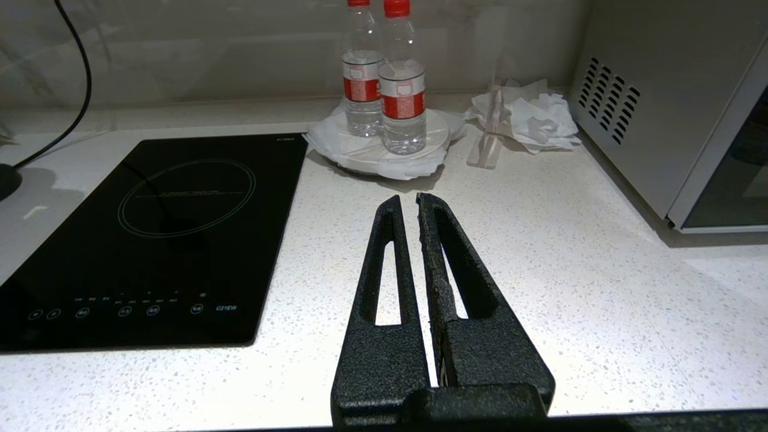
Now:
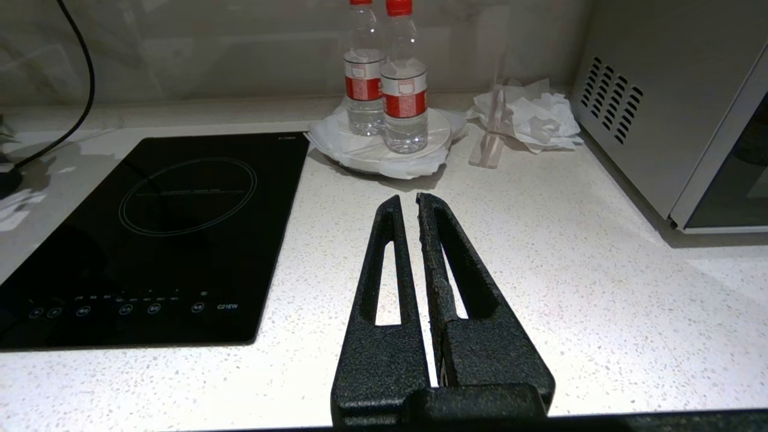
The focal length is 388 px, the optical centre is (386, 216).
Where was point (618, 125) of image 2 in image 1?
[615, 125]
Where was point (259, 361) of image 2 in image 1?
[258, 362]
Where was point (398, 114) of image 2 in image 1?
[396, 115]
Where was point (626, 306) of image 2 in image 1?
[624, 306]
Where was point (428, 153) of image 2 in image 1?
[426, 154]
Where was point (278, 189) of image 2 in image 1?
[277, 190]
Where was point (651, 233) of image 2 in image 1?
[648, 232]
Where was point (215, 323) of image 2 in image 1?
[214, 324]
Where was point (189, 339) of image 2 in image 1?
[188, 340]
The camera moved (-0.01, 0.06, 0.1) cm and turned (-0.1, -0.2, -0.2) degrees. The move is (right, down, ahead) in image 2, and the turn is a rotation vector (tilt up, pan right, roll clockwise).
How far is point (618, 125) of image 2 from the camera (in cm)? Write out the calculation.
In image 1: (615, 125)
Lens distortion: small
Corrected for the turn = (615, 125) rotated by (0.1, 0.2, 0.2) degrees = (617, 125)
Disparity in x = 617 - 618 = -1 px, too small to triangulate
Depth by eye ≈ 52.3 cm
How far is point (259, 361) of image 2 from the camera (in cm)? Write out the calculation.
In image 1: (258, 362)
Lens distortion: small
Corrected for the turn = (258, 362) rotated by (0.1, 0.2, 0.2) degrees = (259, 361)
Disparity in x = 259 - 259 = 0 px, too small to triangulate
Depth by eye ≈ 34.5 cm
